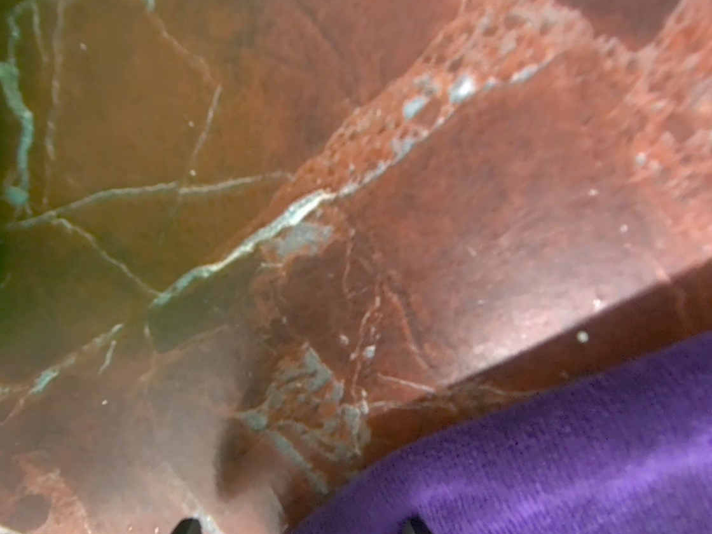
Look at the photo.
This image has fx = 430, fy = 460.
camera depth of point <59, 342> (centimetres) ... 8.9
point <119, 463> distance from viewpoint (centimetres) ... 9.5
camera range to point <20, 358> (centimetres) ... 9.0
range to point <326, 247> (centimetres) ... 8.3
